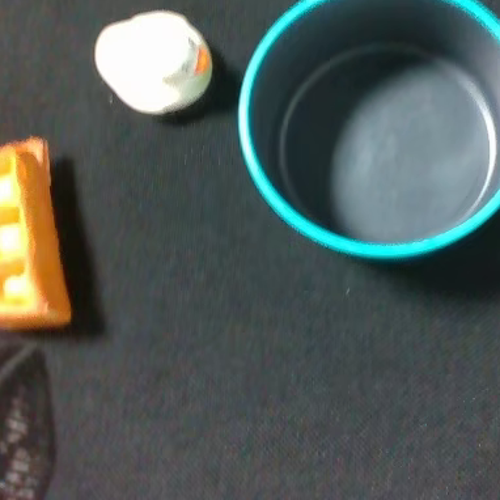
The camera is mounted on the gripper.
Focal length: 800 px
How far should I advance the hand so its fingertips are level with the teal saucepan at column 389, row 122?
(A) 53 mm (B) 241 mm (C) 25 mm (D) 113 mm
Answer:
(B) 241 mm
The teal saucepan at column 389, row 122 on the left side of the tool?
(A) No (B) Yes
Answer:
(A) No
